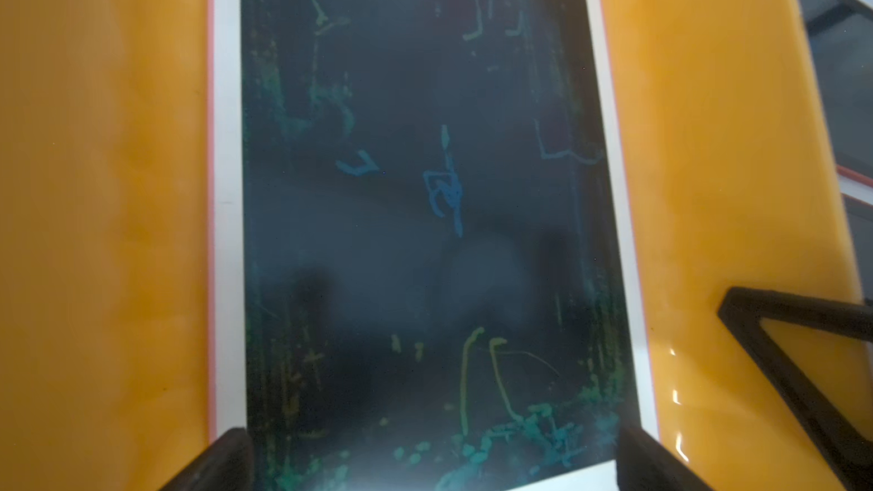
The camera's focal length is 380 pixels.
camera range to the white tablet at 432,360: 14.9 centimeters
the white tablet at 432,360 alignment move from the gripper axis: left by 0.2 centimeters; down by 2.0 centimeters
